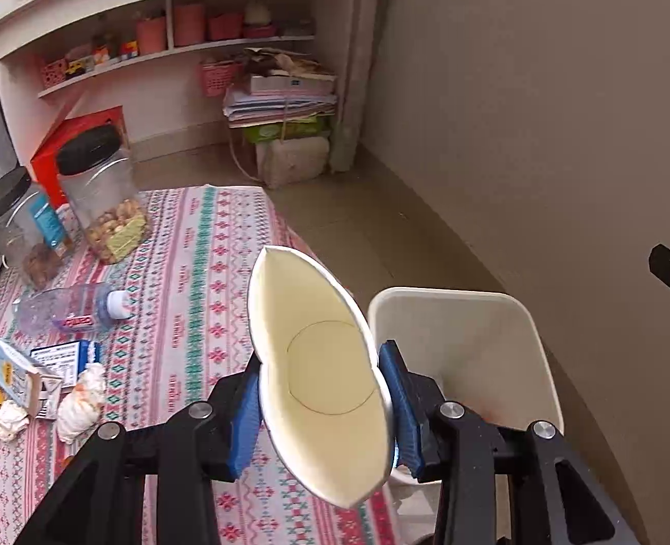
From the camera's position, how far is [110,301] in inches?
10.99

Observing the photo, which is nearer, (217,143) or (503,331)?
(503,331)

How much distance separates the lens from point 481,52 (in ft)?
1.615

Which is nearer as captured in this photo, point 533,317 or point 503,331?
point 503,331

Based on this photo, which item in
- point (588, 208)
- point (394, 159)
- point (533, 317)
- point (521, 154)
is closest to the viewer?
point (588, 208)

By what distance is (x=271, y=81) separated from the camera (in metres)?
0.742

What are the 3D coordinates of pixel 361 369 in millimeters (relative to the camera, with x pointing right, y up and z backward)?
(9, -32, -101)

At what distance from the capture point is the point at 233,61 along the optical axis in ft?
2.789

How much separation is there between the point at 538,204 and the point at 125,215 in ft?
2.213

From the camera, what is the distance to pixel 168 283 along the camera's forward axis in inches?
13.49

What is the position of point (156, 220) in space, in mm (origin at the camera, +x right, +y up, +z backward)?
(-270, 79, -421)

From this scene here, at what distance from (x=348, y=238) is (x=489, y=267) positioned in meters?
0.362

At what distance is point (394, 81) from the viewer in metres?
0.779

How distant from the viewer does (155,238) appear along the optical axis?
1.303ft

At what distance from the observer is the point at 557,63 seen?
1.158ft

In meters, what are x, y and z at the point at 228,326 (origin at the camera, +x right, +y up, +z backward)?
(-0.110, -0.056, -0.314)

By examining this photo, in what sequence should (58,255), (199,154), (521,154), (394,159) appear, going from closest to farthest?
1. (58,255)
2. (521,154)
3. (394,159)
4. (199,154)

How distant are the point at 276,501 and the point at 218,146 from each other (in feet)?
4.015

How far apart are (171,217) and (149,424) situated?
1.001 ft

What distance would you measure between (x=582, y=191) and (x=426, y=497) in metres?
0.568

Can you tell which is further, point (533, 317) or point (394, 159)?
point (394, 159)

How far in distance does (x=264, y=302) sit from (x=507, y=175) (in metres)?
0.614

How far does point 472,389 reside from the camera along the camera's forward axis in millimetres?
448
